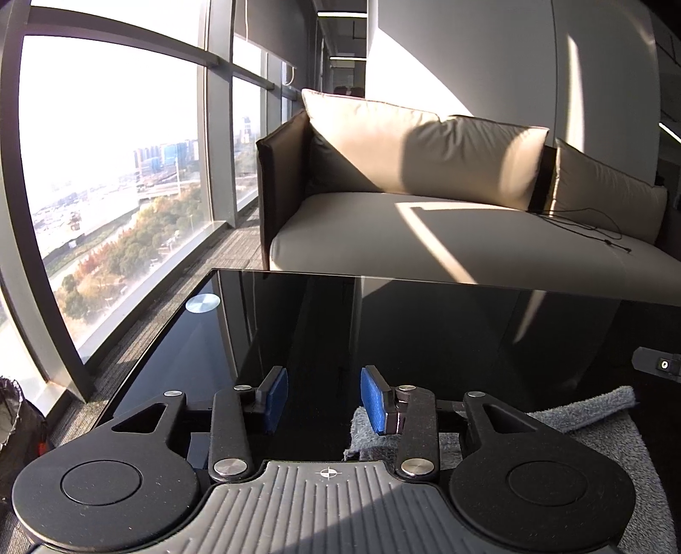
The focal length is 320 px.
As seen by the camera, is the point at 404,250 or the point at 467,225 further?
the point at 467,225

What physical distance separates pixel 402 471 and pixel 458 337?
247 mm

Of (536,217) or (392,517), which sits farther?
(536,217)

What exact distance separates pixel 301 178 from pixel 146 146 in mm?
899

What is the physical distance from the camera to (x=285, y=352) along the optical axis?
260 millimetres

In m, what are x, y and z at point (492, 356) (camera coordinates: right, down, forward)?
(0.154, 0.053, 0.255)

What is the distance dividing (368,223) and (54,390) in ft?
3.312

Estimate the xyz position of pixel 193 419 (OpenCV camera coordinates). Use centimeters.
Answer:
(-4.0, 3.8, 8.8)

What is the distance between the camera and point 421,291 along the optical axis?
1.166 ft

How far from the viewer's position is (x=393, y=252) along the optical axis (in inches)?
24.63

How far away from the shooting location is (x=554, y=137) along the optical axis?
112.2 centimetres

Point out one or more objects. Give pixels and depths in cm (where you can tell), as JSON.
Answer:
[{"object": "glossy black desk", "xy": [297, 323], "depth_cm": 29.6}, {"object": "pale sofa", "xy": [425, 238], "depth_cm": 65.6}, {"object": "grey towel", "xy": [596, 431]}]

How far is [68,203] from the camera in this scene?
79.4cm

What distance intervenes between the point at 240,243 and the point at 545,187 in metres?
1.695

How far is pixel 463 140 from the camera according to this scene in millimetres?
957

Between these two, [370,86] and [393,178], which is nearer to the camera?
[393,178]

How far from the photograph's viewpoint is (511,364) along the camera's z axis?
24.4 cm

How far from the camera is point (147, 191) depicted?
1305 millimetres
